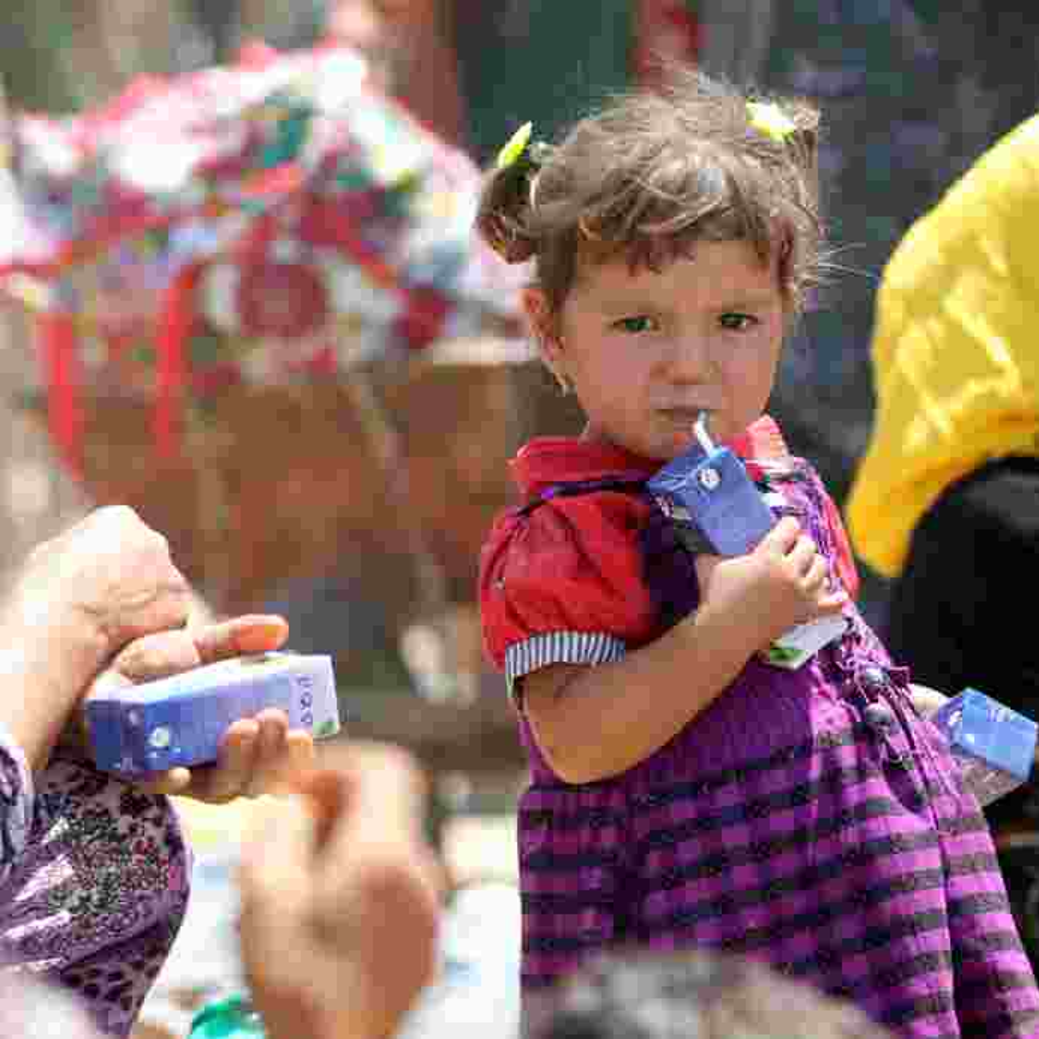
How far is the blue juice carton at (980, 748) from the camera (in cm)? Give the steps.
Endpoints: (965, 689), (1016, 789)
Physical size ≈ 11.1 cm
Apparent size = √((1016 - 965)² + (789 - 689)²) = 112 px
Focal length ≈ 5180 px
Depth = focal length × physical size / apparent size = 5180 × 11.1 / 112 = 513.4 cm
